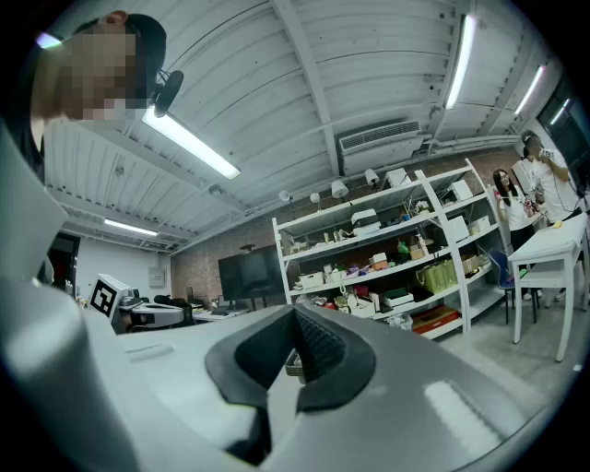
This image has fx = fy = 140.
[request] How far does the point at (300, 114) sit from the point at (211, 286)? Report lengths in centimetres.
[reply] about 355.4 centimetres
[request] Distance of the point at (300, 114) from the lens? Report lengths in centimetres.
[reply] about 129.8 centimetres
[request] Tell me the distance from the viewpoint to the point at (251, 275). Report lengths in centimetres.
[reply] about 191.1 centimetres
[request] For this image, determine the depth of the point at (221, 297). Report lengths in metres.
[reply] about 2.225 metres
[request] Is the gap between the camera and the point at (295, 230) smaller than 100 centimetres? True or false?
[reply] false
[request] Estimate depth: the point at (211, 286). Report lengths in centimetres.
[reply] about 281.2 centimetres
